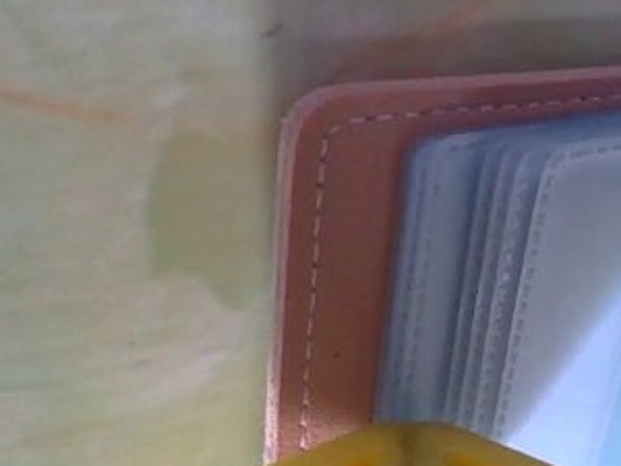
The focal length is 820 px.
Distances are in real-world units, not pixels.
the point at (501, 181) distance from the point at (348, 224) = 16 mm.
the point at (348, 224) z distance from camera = 84 mm.
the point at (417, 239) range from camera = 83 mm.
